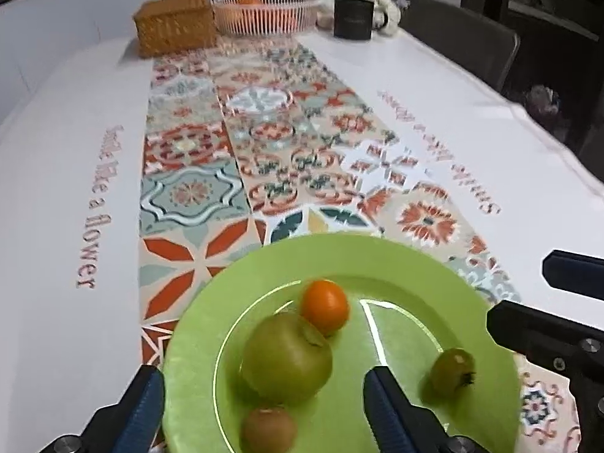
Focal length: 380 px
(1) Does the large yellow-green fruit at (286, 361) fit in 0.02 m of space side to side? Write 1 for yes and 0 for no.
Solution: 0
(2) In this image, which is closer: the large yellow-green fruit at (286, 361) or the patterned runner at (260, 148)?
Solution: I'd say the large yellow-green fruit.
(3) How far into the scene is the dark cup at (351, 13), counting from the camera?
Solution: The camera is 62.3 cm from the dark cup at (351, 13).
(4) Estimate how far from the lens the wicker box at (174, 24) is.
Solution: It's roughly 59.7 cm from the lens.
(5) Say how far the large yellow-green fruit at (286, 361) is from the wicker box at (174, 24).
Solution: Around 69.8 cm.
